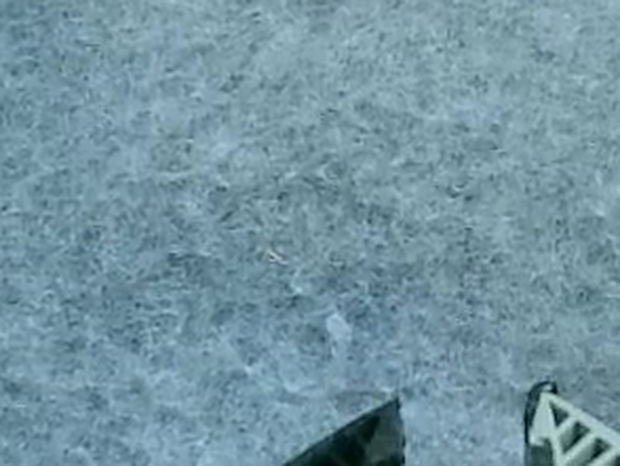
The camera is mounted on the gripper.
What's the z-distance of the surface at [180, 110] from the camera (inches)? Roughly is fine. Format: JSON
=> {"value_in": 8}
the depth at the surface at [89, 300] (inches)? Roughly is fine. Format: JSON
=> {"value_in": 7}
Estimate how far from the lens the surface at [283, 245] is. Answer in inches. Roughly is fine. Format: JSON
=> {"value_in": 7}
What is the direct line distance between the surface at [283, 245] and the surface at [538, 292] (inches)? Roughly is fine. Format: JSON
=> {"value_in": 2}
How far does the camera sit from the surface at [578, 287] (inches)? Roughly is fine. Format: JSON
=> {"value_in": 7}
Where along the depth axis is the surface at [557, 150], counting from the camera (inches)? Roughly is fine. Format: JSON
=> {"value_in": 7}
